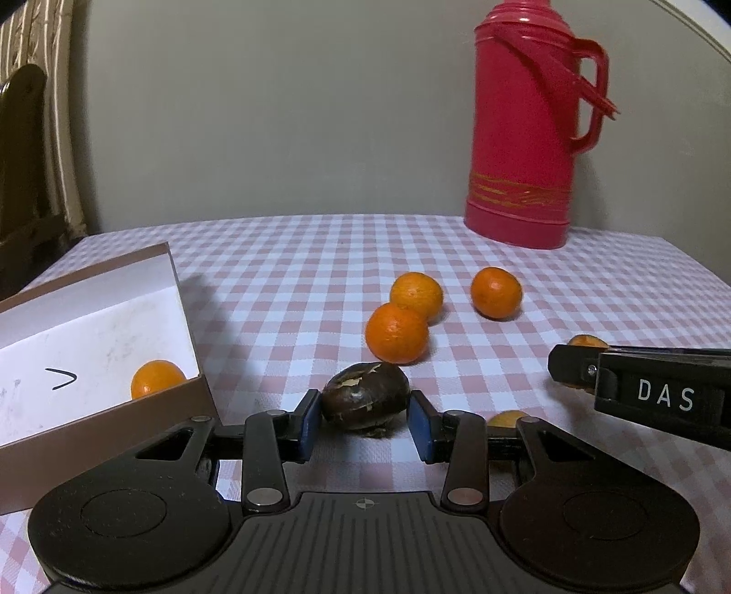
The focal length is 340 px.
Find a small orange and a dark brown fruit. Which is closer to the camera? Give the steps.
Small orange: at (397, 335), depth ≈ 19.5 cm
Dark brown fruit: at (366, 395), depth ≈ 13.8 cm
Depths: 13.8 < 19.5
Closer: dark brown fruit
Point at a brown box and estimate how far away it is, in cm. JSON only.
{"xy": [113, 316], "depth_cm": 24.7}
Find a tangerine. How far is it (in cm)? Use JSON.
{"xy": [496, 291], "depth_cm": 23.6}
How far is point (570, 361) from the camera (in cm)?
14.2
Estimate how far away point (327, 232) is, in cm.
42.3
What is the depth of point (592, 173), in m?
0.463
